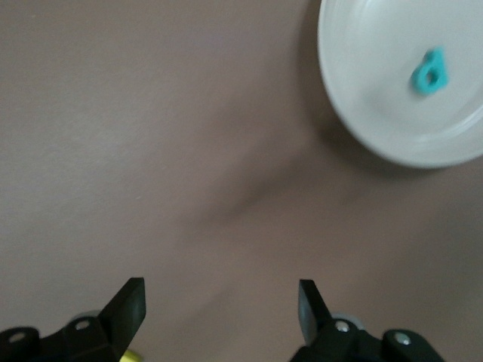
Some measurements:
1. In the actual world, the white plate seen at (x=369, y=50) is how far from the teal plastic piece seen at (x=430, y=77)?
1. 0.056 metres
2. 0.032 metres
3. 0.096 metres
1
